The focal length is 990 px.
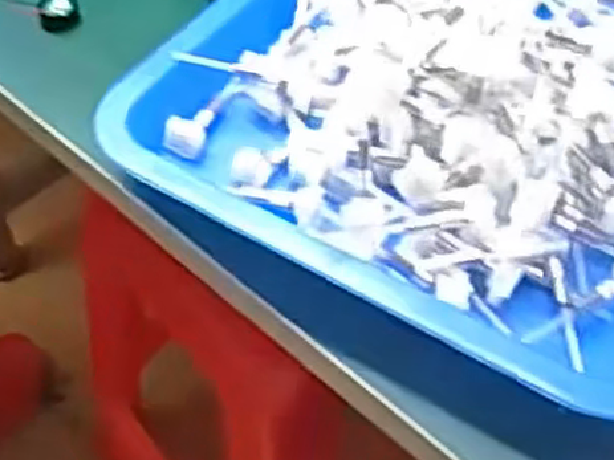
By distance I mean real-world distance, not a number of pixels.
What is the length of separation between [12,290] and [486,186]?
3.651 ft

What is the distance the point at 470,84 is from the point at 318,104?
0.073 meters

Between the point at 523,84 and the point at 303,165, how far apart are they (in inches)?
3.90

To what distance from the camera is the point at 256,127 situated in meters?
0.452

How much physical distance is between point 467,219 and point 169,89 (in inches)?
6.12

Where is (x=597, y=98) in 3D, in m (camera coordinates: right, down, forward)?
(0.122, -0.056, 0.416)

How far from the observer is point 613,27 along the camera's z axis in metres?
0.463

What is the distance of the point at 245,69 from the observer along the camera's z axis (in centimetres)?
45.1

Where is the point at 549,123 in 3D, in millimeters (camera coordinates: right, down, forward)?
(100, -44, 409)

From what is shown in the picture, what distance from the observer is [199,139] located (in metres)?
0.435

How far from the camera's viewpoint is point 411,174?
1.301 ft

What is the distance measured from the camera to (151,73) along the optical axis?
43.4cm

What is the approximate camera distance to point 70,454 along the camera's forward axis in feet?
4.634

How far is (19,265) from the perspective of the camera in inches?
50.80

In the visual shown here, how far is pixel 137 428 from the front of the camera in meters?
0.955

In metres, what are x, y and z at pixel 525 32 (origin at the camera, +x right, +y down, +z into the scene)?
(0.100, -0.090, 0.448)

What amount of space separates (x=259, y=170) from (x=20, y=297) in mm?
1045

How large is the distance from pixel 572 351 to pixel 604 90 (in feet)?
0.393
